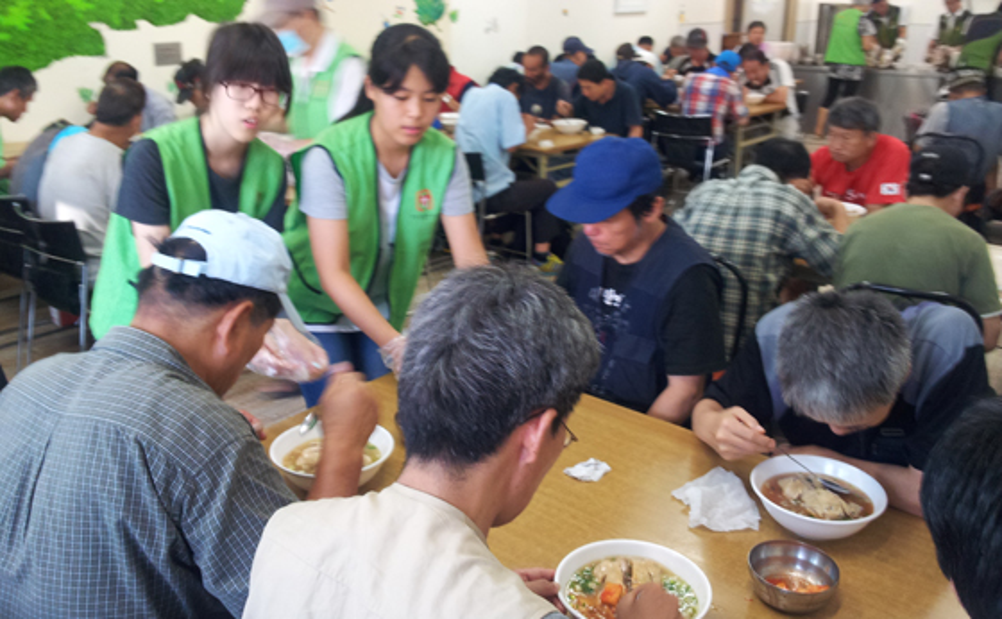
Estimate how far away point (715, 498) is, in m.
1.44
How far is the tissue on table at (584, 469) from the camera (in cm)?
154.7
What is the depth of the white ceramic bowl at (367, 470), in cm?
160.1
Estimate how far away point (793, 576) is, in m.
1.26
